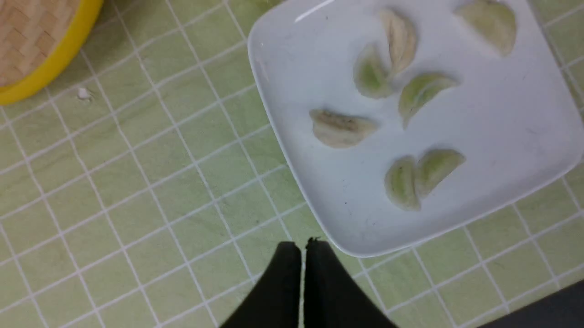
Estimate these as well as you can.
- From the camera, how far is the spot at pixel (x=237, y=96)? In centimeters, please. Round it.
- 38 centimeters, roughly.
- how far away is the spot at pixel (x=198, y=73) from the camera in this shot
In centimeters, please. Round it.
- Maybe 38 centimeters.
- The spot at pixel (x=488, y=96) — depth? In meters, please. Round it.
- It's 0.36 meters away.
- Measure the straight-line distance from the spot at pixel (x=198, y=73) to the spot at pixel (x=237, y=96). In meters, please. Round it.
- About 0.04 meters, straight-line.
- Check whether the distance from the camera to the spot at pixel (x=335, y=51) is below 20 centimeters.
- No.
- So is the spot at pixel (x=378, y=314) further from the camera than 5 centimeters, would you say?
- Yes.
